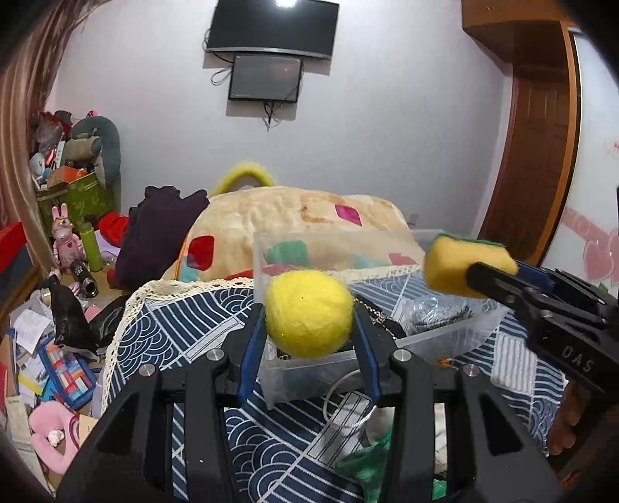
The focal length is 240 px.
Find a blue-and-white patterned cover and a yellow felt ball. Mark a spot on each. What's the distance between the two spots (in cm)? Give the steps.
Blue-and-white patterned cover: pixel (284, 449), depth ≈ 13.3 cm
Yellow felt ball: pixel (308, 308), depth ≈ 10.5 cm
Offset across the image ≈ 12.7 cm
Depth offset = 13.3 − 10.5 = 2.8 cm
Distance = √(offset across the image² + depth offset²) = √(12.7² + 2.8²) = 13.0 cm
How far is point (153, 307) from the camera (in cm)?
23.1
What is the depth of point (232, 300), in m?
0.27
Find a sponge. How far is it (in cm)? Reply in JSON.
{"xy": [450, 255], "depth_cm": 13.2}
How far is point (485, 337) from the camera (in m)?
0.20
